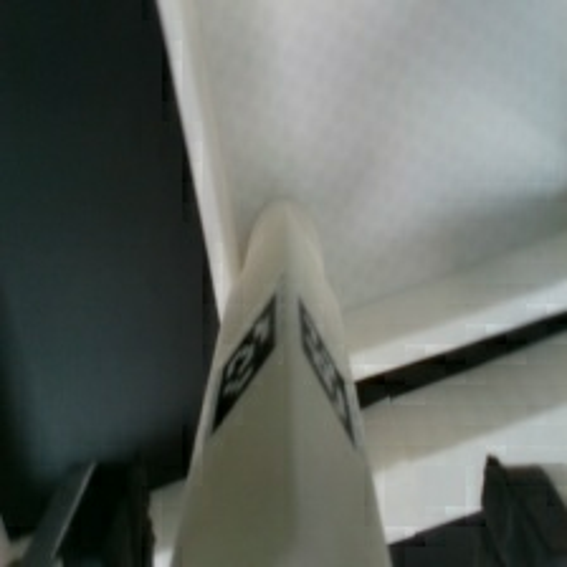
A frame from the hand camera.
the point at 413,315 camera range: 16.5 centimetres.
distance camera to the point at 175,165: 17.3 centimetres.
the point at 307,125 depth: 16.8 centimetres.
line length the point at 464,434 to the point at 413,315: 3.4 centimetres.
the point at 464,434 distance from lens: 16.4 centimetres.
